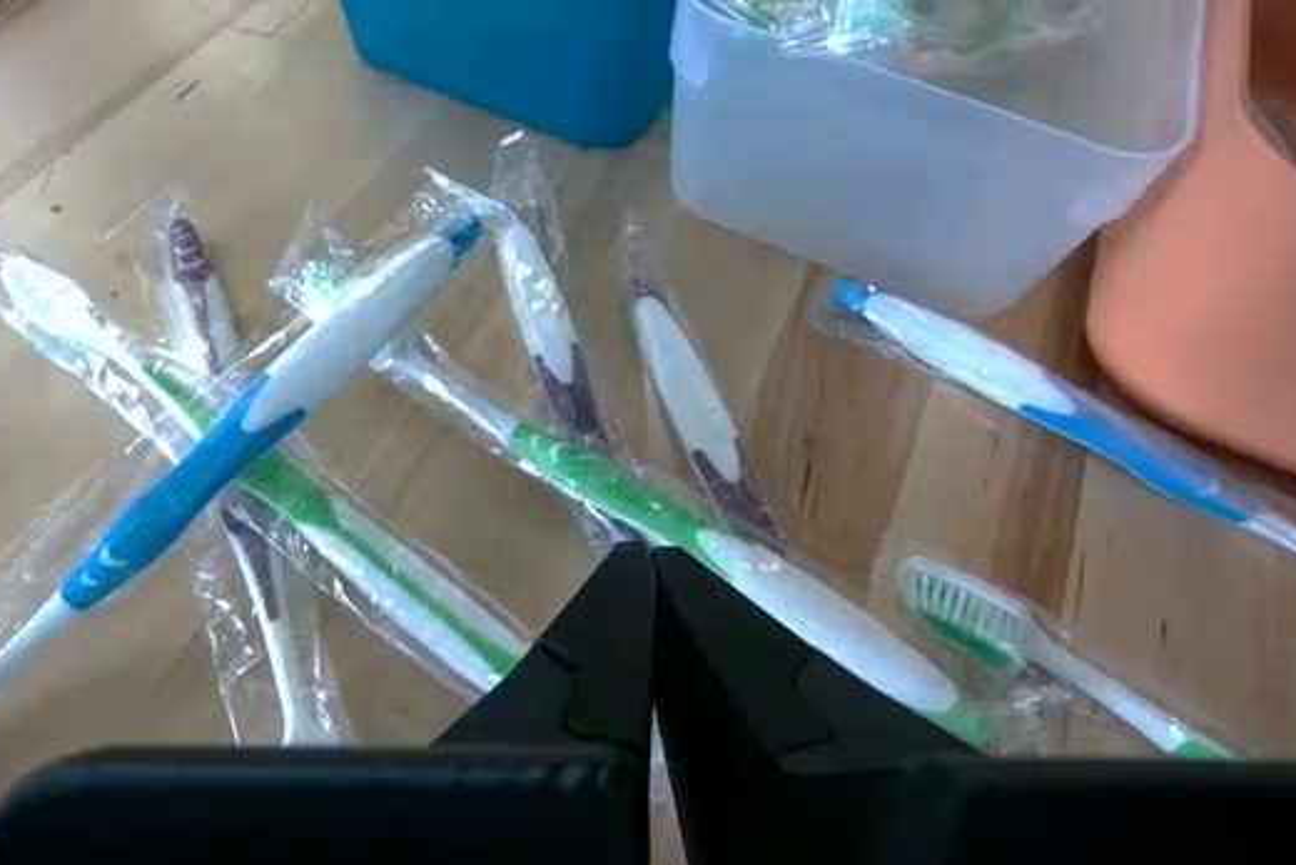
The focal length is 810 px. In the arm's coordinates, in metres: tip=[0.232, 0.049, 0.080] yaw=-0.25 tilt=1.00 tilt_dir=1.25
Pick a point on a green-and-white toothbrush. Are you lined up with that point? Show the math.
Green-and-white toothbrush: pixel (756, 572)
Going straight down, the gripper lands at: (590, 757)
Gap right in the image ≈ 0.035 m
Gap up in the image ≈ 0.035 m
Image right, in the arm's axes = (cos(yaw), sin(yaw)) = (cos(-0.25), sin(-0.25)) = (0.969, -0.247)
Image up, in the arm's axes = (-sin(yaw), cos(yaw)) = (0.247, 0.969)
Move = gap right * image right + gap up * image up = 0.035 * (0.969, -0.247) + 0.035 * (0.247, 0.969) = (0.043, 0.025) m
Target = tip + move = (0.232, 0.049) + (0.043, 0.025) = (0.275, 0.074) m
Distance to move = sqrt(0.043^2 + 0.025^2) = 0.050 m
Lined up (within 0.02 m)? 0.050 >= 0.02, so no
